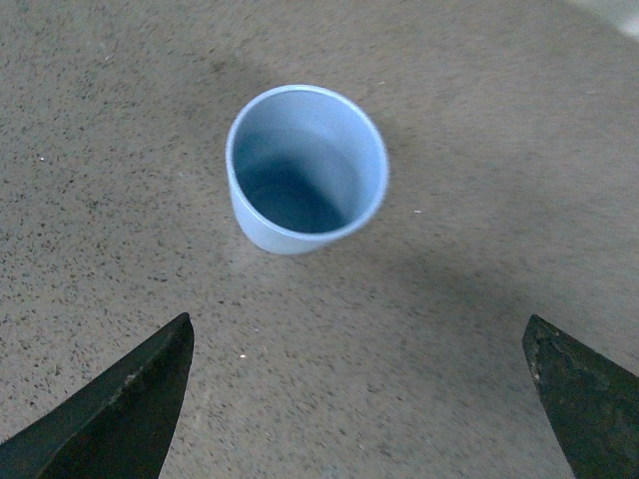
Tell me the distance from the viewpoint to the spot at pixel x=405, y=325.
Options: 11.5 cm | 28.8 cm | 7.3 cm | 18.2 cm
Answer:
28.8 cm
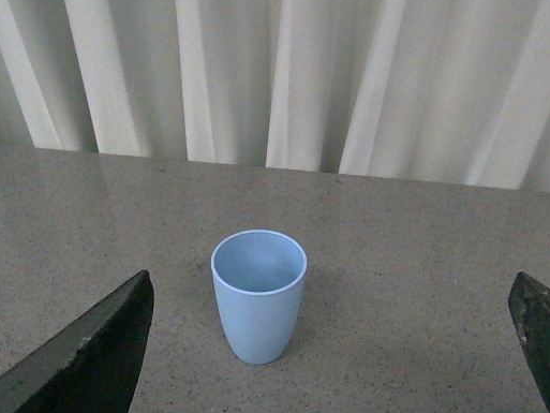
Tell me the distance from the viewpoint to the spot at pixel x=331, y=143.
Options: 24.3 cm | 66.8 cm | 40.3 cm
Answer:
66.8 cm
